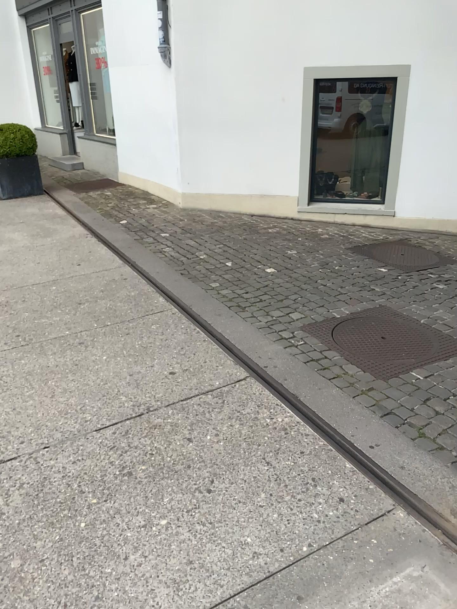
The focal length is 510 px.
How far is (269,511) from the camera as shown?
2.00 meters

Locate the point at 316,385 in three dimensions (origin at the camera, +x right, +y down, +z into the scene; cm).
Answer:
(50, 49, 283)

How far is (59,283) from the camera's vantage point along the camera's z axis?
4.32 metres

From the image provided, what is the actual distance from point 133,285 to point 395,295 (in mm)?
2134

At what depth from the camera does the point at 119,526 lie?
6.45ft

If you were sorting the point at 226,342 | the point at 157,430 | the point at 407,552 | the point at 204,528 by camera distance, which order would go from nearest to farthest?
the point at 407,552 < the point at 204,528 < the point at 157,430 < the point at 226,342

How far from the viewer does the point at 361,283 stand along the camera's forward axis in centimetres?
434

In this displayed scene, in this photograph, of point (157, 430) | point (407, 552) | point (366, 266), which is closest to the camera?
point (407, 552)

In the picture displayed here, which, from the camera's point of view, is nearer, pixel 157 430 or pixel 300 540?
pixel 300 540

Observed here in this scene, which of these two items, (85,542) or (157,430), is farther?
(157,430)

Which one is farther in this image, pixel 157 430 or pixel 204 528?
pixel 157 430

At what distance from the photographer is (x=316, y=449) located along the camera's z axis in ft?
7.62

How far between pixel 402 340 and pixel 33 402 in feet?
7.53

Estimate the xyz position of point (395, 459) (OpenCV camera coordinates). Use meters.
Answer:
(0.74, 0.71, 2.25)

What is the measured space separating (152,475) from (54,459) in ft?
1.57

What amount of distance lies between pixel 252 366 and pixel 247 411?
452mm

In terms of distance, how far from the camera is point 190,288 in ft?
13.6

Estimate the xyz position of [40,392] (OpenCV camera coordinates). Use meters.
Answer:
(-1.05, 0.53, 2.84)

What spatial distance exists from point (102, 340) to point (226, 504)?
1661 millimetres

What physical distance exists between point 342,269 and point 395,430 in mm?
2417

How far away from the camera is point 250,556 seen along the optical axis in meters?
1.82

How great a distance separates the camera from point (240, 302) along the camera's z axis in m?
3.90

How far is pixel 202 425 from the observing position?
8.27ft
